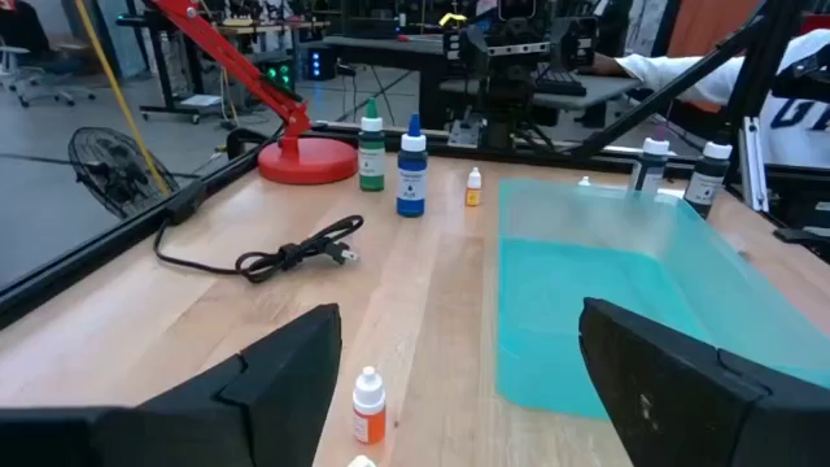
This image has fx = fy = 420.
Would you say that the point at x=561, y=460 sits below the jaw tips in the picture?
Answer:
yes
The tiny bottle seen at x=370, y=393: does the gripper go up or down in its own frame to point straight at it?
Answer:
down
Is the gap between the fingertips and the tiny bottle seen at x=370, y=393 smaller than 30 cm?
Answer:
yes
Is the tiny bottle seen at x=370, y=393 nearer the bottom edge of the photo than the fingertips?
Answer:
yes
